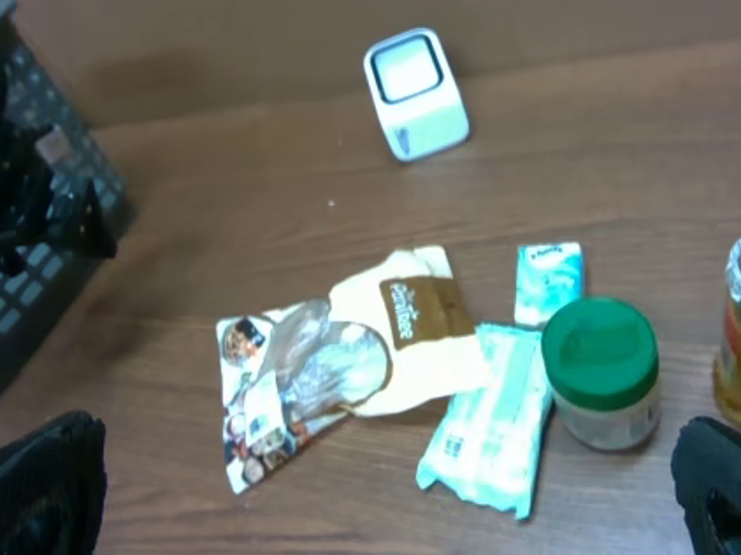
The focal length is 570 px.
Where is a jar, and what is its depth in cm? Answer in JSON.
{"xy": [597, 336], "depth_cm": 33.4}
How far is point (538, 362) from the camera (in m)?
0.397
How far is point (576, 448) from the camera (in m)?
0.376
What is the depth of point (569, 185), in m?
0.535
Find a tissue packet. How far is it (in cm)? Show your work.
Pixel: (485, 446)
Endpoints: (470, 500), (524, 329)
Apparent size = sqrt((524 - 470)^2 + (500 - 329)^2) = 179 px
Real size ≈ 12.2 cm
Depth = focal length * real size / apparent size = 570 * 12.2 / 179 = 38.8 cm
